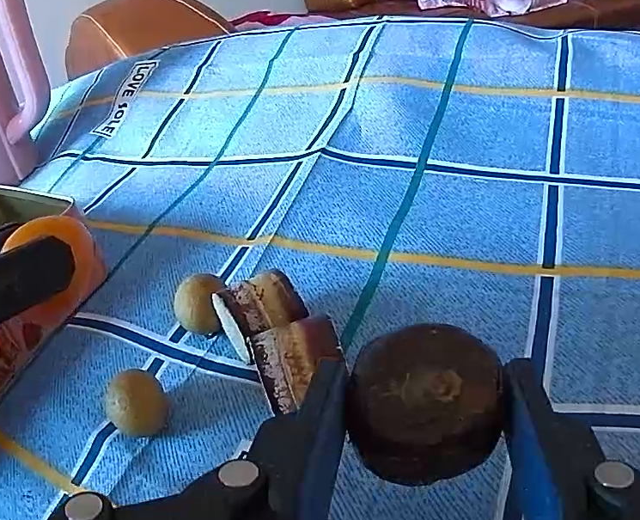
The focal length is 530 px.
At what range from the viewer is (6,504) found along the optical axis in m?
0.171

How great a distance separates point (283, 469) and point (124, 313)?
0.198 m

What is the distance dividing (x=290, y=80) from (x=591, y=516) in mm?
388

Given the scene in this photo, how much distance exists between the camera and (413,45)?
0.371 metres

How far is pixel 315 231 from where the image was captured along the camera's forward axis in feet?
0.903

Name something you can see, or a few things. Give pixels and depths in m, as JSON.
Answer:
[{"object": "brown fruit", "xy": [428, 403], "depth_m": 0.100}]

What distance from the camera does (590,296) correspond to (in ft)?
0.653

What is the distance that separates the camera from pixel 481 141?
0.307 m

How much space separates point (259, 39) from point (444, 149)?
0.233m

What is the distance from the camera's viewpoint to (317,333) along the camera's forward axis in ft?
0.582

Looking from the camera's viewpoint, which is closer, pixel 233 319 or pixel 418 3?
pixel 233 319

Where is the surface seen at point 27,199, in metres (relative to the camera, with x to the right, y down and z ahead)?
(-0.197, -0.036, 0.310)

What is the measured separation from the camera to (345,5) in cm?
220.1

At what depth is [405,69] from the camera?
1.178 ft

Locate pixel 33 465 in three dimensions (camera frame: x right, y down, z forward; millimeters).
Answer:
(-124, 85, 188)

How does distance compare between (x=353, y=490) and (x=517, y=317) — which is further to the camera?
(x=517, y=317)

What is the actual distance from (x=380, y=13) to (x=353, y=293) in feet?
6.903

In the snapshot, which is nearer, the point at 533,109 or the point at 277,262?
the point at 277,262
